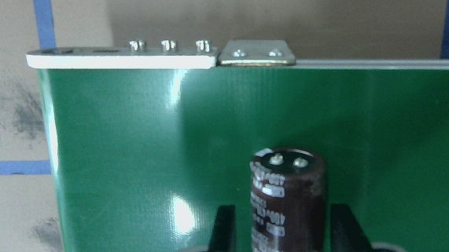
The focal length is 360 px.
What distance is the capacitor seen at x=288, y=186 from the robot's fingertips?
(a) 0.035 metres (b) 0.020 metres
(a)
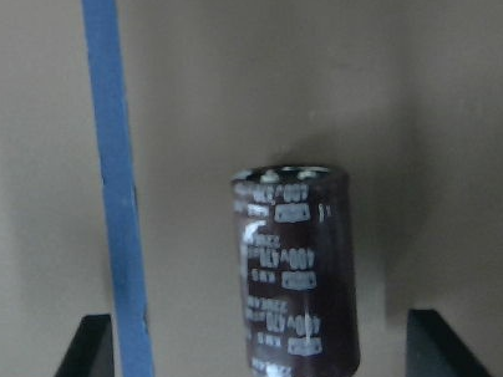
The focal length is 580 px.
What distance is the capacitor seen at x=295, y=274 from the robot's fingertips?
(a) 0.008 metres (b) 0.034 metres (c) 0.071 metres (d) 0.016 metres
(b)
